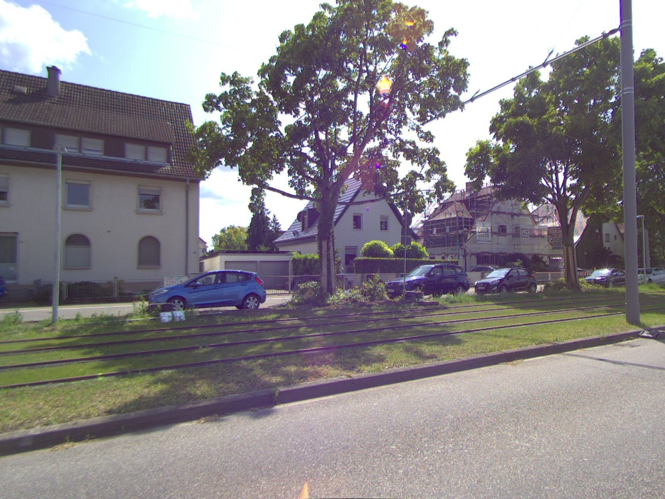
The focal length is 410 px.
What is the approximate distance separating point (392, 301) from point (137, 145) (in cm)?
1798

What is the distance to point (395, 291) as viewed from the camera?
1718cm

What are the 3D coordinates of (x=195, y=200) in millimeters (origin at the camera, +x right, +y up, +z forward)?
(-8145, 2803, 24998)

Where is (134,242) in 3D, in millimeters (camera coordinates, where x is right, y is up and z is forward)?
(-10950, 395, 23477)

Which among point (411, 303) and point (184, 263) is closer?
point (411, 303)

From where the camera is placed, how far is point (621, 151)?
10.2 metres

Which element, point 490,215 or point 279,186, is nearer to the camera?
point 279,186

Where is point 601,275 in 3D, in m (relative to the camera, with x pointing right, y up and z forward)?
(17.82, -1.68, 26.07)

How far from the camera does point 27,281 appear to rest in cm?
2114

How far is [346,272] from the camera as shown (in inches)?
1235

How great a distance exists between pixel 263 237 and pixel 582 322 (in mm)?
64092

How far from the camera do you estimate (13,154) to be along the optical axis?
20.8m

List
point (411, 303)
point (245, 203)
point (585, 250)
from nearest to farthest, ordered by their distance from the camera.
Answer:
1. point (411, 303)
2. point (245, 203)
3. point (585, 250)

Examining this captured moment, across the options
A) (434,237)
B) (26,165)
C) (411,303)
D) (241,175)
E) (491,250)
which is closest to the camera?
(241,175)

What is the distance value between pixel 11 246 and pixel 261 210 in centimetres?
5146

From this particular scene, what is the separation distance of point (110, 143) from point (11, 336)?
56.5ft

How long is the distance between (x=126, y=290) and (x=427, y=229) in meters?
30.8

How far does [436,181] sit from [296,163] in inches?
247

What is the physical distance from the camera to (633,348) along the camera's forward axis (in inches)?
275

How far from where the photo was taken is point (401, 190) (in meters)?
18.0

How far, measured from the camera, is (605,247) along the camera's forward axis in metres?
47.6

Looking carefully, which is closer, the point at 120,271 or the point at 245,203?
the point at 245,203

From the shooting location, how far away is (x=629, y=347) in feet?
23.6
